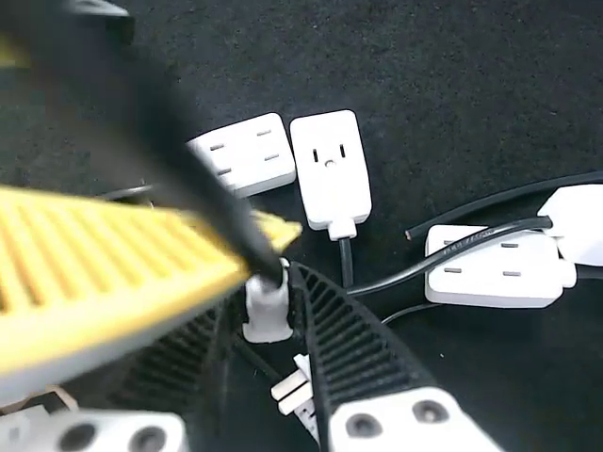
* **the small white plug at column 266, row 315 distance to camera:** 127 millimeters.
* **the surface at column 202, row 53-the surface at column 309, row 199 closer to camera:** The surface at column 309, row 199.
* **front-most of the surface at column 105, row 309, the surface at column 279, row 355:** The surface at column 105, row 309.
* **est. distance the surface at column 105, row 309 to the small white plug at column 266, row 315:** 71 millimeters.
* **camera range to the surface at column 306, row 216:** 193 millimeters.
